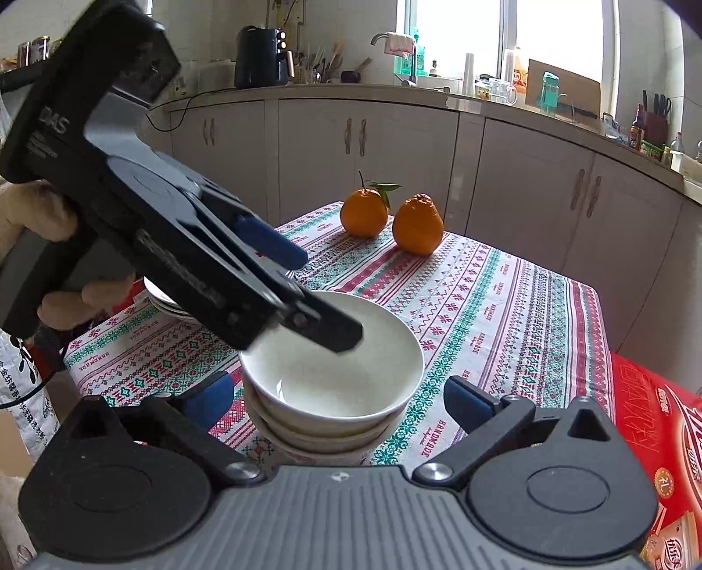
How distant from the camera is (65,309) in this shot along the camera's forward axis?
4.54 inches

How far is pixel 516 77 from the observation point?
101.9 centimetres

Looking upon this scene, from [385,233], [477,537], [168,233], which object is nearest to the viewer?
[477,537]

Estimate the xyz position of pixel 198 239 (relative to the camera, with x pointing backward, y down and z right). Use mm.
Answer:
(-97, -20, -45)

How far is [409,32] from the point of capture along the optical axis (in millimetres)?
1200

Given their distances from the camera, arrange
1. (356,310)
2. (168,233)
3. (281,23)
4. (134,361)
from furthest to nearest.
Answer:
(281,23) > (134,361) > (356,310) > (168,233)

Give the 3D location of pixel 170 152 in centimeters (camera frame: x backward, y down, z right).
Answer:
(-159.7, -87.5, -99.7)

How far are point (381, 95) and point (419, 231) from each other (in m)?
0.767

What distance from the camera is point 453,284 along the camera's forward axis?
1.430 feet

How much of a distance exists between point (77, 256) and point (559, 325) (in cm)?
48.6

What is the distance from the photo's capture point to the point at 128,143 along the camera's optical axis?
114mm

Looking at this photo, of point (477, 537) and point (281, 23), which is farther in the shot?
point (281, 23)

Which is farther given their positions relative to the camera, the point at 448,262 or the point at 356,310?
the point at 448,262

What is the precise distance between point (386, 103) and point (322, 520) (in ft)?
3.891

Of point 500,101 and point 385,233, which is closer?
point 385,233

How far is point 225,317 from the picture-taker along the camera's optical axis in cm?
9.1

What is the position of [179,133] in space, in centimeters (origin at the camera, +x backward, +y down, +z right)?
(-151.9, -95.8, -91.3)

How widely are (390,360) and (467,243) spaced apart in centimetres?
41.6

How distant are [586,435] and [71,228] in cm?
18.5

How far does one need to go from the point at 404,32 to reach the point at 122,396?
5.943 feet

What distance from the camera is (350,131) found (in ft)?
3.588

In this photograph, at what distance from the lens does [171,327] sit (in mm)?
332

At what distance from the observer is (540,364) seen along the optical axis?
1.024 feet
